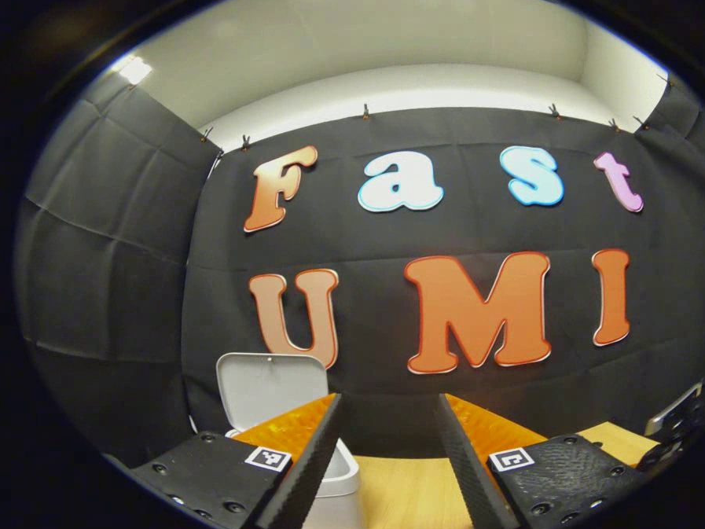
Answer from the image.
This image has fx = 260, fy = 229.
<question>What's the camera depth reading for the surface at x=468, y=270?
Options: 57.8 cm | 40.5 cm</question>
<answer>57.8 cm</answer>
<question>Find the distance between the surface at x=306, y=114 and the camera.
Options: 117.3 cm | 56.2 cm | 245.0 cm | 511.8 cm</question>
<answer>117.3 cm</answer>
<question>If you measured from the camera, would the surface at x=387, y=200 or the surface at x=239, y=362 be closer?
Options: the surface at x=239, y=362 | the surface at x=387, y=200</question>
<answer>the surface at x=239, y=362</answer>
<question>Tell me if the lid at x=270, y=383 is nearer to the camera than 54 cm.
Options: Yes | No</question>
<answer>Yes</answer>
<question>How far is the lid at x=270, y=383 located from the surface at x=306, y=114?
Options: 221.9 cm | 143.6 cm</question>
<answer>143.6 cm</answer>
<question>Estimate how far from the lens the surface at x=556, y=380 is.
Options: 44.9 cm | 74.8 cm | 124.5 cm</question>
<answer>44.9 cm</answer>
<question>how far away is the surface at x=501, y=192 from the camera in this shot
Options: 60.4 cm | 27.9 cm</question>
<answer>60.4 cm</answer>
